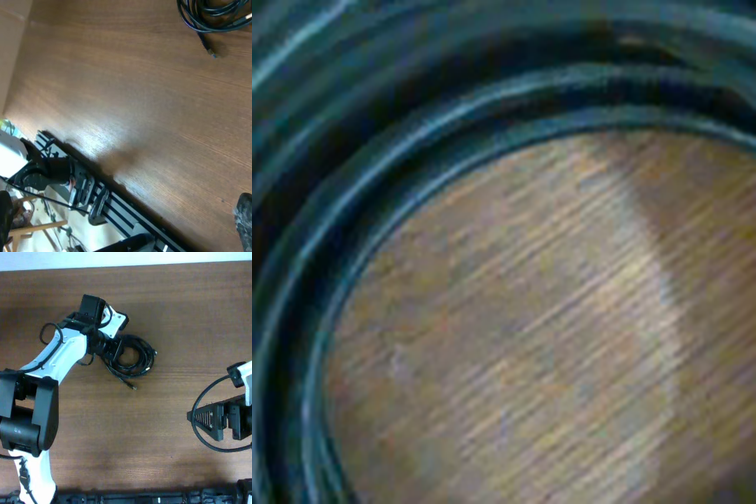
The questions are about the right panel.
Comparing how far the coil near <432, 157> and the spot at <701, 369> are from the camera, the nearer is the coil near <432, 157>.
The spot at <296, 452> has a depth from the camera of 0.125 m.
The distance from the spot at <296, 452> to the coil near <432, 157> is 0.037 m.
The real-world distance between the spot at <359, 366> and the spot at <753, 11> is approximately 0.065 m.
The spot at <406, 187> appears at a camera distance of 0.126 m.
